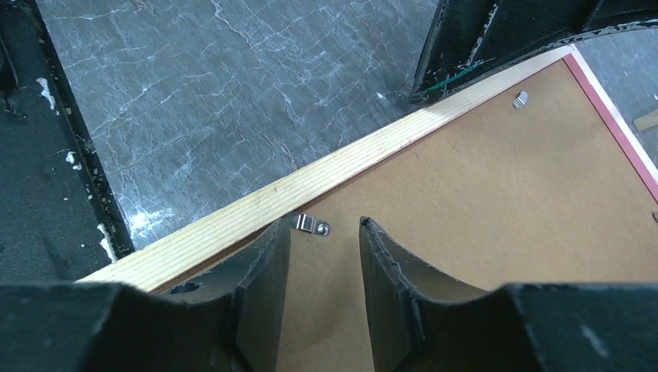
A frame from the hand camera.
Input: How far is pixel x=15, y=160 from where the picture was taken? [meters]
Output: 0.130 m.
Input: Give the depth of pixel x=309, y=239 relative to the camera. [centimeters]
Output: 15.9 cm.
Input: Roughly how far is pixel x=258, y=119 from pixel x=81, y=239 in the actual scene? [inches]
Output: 3.7 in.
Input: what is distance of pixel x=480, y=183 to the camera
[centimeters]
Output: 21.6 cm.
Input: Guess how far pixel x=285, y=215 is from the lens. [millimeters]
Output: 154 mm.
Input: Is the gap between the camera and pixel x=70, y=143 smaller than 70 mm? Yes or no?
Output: No.
